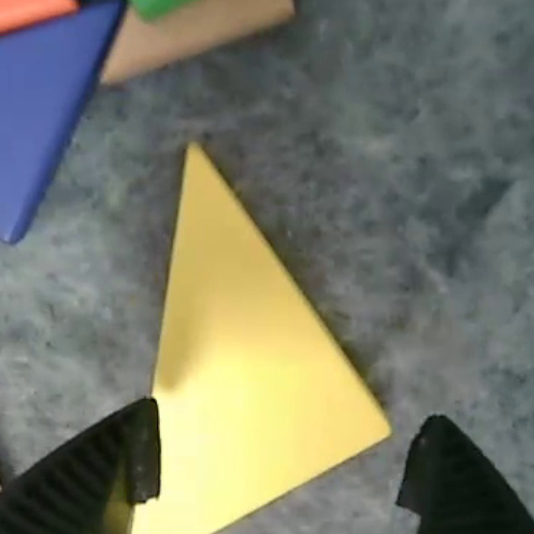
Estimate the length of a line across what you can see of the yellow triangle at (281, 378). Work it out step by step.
Actual size ≈ 4.5 cm
Edges: (157, 360), (371, 391)
Size in pixels = √((371 - 157)² + (391 - 360)²) = 216 px
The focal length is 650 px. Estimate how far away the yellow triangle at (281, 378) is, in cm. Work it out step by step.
Depth = focal length × actual size / size in pixels = 650 × 4.5 / 216 = 13.5 cm
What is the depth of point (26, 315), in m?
0.14
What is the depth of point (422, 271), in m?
0.13
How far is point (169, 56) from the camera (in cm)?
11.3
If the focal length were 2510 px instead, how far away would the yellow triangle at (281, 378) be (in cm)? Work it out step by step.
Depth = focal length × actual size / size in pixels = 2510 × 4.5 / 216 = 52.3 cm
